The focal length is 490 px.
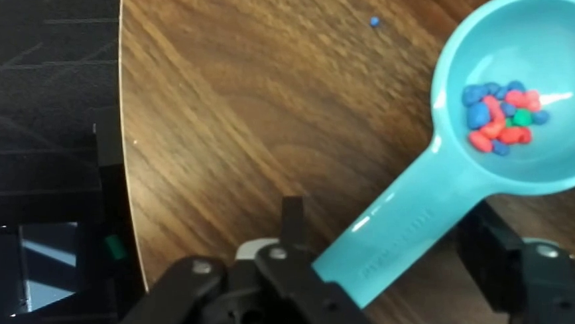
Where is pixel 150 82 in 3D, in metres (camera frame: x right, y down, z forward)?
(-0.050, -0.029, 0.178)

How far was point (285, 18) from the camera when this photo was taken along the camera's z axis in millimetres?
181

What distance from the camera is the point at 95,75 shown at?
116.8 centimetres

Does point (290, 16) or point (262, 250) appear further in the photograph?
point (290, 16)

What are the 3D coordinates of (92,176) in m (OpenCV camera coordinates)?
(-0.453, 0.035, 1.141)

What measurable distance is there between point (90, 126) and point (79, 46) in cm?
19.9

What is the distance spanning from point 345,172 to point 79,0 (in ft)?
3.960

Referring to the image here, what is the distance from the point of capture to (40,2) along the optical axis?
1.184 m

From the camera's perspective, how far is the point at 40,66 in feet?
3.829

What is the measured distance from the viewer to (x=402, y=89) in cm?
17.9

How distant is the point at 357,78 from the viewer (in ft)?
0.588

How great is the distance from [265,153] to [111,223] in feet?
3.336

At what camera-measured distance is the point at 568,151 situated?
16.1 cm

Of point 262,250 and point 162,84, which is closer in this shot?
point 262,250

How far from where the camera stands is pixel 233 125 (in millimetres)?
177

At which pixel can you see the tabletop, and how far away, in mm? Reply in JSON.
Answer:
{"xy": [240, 91], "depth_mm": 178}

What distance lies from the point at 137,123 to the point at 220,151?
0.104ft

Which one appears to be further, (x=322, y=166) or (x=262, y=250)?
(x=322, y=166)
